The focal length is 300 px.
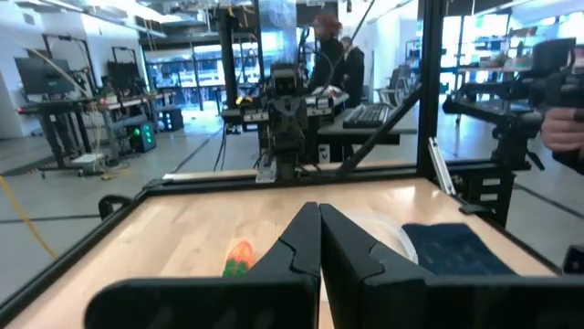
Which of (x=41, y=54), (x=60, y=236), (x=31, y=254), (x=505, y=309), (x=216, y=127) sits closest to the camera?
(x=505, y=309)

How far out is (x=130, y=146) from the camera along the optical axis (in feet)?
14.14

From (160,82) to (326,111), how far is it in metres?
4.97

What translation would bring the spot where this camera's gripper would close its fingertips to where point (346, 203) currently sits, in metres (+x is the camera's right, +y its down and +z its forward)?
(0.104, 0.061, 0.540)

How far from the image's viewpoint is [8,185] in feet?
11.26

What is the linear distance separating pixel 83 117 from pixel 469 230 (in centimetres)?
450.4

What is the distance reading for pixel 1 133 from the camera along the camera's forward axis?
15.308ft

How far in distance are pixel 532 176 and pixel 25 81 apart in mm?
5437

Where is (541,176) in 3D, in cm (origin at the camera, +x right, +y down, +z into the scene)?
(226.9, 9.0, 268.2)

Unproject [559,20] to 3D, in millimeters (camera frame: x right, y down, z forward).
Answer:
(3195, -1761, 3529)

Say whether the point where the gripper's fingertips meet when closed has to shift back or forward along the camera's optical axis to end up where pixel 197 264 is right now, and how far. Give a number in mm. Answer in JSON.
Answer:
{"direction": "forward", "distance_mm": 361}

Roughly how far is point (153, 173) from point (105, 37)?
2.65 metres

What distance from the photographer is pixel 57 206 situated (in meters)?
2.75

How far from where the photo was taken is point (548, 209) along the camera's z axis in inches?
83.65

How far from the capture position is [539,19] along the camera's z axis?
143.52 inches

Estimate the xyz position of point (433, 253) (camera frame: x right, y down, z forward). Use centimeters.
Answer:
(20.8, 12.9, 43.8)

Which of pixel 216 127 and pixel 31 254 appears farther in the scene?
pixel 216 127

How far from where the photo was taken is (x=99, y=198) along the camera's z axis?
287.3cm

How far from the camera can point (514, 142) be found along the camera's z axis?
751 mm

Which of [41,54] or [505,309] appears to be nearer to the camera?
[505,309]

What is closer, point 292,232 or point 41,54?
point 292,232

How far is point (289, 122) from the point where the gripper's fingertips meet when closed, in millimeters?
480

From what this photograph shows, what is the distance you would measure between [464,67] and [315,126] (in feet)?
12.87

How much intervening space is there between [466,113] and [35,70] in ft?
14.58

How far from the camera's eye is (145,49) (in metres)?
4.72

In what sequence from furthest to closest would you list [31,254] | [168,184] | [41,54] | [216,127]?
1. [216,127]
2. [41,54]
3. [31,254]
4. [168,184]

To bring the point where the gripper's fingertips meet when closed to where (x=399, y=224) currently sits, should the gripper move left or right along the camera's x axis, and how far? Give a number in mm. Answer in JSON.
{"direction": "right", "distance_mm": 183}
